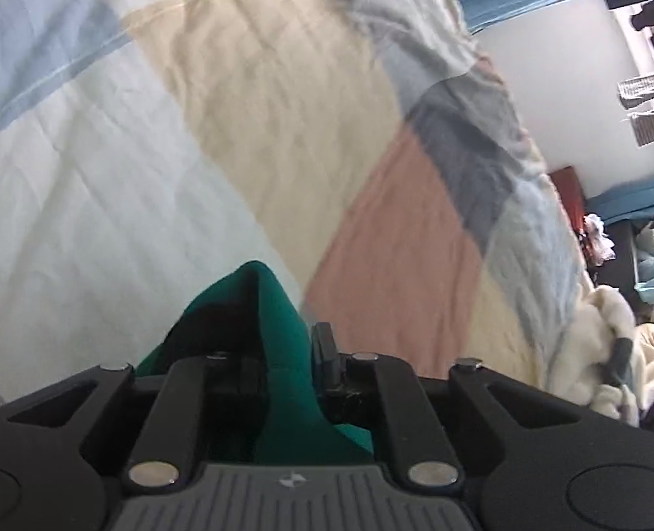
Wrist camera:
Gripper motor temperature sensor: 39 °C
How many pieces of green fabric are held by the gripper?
One piece
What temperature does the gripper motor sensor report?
39 °C
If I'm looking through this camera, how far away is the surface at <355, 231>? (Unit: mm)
374
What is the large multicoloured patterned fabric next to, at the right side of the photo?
It is next to a cream-coloured, fluffy-looking item.
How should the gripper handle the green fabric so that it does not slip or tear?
Grip it firmly and move slowly
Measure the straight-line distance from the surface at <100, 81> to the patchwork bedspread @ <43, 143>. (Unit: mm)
53
